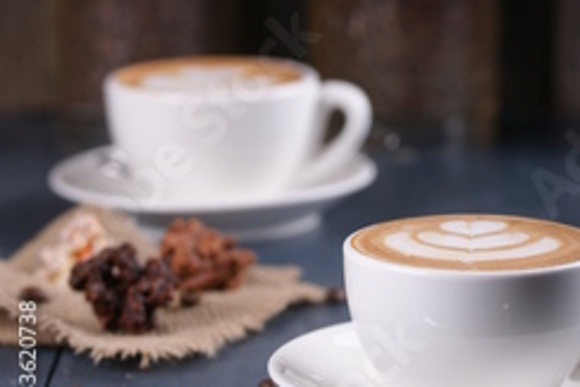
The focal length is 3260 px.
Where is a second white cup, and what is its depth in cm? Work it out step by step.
Position in the image: (230, 127)
Edge pixels: (108, 127), (368, 127)
Span in pixels = 368 - 108 = 260 px
Actual span ≈ 12.1 cm
Depth = focal length × actual span / span in pixels = 3260 × 12.1 / 260 = 151.7 cm
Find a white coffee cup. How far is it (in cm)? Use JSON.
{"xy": [490, 309], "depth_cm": 120.9}
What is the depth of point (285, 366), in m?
1.255
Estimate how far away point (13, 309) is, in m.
1.372
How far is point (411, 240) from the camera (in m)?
1.247
